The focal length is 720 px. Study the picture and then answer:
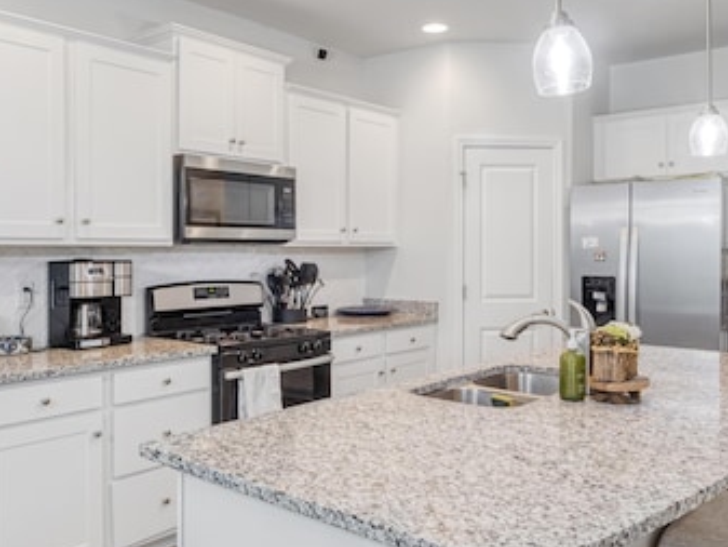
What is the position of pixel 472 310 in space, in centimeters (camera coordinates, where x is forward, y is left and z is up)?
(466, -70, -24)

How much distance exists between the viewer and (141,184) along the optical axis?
3.30 meters

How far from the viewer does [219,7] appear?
13.0 ft

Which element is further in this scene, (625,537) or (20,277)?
(20,277)

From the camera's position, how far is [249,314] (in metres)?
4.12

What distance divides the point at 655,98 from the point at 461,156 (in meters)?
1.54

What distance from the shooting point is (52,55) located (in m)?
2.95

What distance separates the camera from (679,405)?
202cm

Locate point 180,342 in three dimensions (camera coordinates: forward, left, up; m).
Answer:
(3.38, 0.87, -0.33)

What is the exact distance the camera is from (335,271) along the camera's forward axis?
4.84m

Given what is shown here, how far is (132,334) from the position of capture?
3576mm

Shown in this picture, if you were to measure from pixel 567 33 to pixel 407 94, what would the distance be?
2879mm

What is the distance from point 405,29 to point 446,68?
0.44m

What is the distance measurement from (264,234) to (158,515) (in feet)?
4.99

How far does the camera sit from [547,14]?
13.5 feet

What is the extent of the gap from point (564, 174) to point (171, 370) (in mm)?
2835

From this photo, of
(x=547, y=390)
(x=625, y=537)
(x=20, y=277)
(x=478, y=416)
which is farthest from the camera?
(x=20, y=277)

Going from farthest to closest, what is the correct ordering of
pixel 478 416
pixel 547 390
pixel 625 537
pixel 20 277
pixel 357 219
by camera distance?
pixel 357 219, pixel 20 277, pixel 547 390, pixel 478 416, pixel 625 537

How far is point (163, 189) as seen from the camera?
11.1 feet

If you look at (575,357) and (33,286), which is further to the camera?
(33,286)

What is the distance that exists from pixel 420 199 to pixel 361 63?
1.09 metres

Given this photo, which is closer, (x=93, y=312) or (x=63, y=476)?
(x=63, y=476)

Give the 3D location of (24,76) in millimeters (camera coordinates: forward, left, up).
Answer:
(2859, 1355, 785)
